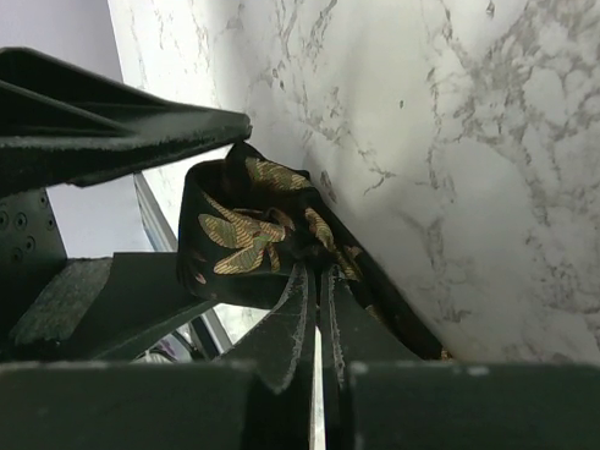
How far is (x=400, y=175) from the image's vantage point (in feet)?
0.380

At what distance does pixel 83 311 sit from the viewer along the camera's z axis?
0.171 metres

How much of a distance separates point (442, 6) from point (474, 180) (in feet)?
0.112

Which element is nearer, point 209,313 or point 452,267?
point 452,267

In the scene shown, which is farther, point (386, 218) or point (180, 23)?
point (180, 23)

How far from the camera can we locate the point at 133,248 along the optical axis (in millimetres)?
644

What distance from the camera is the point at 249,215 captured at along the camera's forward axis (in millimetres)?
155

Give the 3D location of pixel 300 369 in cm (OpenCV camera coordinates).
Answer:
(0.0, 2.2, 7.3)

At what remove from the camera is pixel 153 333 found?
0.167 meters

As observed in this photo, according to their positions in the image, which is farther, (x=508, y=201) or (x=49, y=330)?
(x=49, y=330)

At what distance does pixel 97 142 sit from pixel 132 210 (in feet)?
1.647

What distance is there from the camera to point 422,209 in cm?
11.2

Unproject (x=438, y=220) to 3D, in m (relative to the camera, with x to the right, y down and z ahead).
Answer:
(0.032, -0.001, 0.109)

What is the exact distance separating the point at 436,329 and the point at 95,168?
99 mm

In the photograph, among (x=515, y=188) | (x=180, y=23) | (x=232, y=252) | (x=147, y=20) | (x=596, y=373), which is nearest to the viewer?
(x=596, y=373)

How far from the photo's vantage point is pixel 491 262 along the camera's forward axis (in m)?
0.097

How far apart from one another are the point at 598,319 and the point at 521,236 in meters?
0.019

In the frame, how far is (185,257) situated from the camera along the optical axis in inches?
6.15

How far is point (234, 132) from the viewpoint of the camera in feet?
0.497

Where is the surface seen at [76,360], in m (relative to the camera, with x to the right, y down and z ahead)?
(-0.069, 0.042, 0.153)

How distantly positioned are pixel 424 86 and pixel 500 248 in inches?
1.47

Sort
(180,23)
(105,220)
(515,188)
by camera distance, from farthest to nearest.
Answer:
(105,220) → (180,23) → (515,188)

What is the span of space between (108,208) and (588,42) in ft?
1.939
